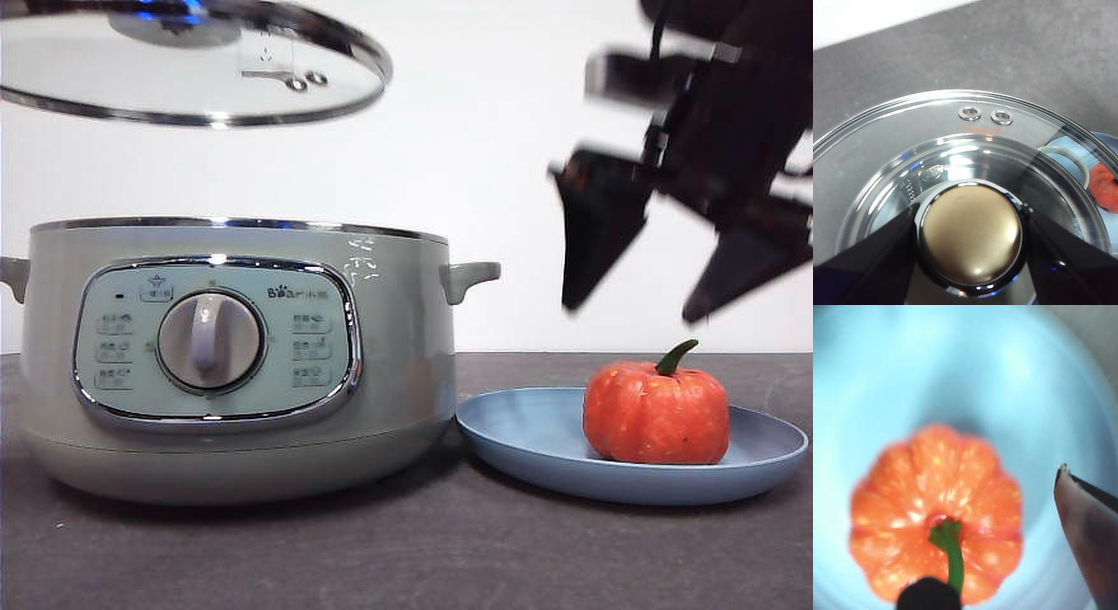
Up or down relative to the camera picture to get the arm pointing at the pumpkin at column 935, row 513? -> Down.
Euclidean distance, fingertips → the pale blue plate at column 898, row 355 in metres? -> Approx. 0.10 meters.
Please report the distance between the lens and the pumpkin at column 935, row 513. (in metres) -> Approx. 0.15 meters.
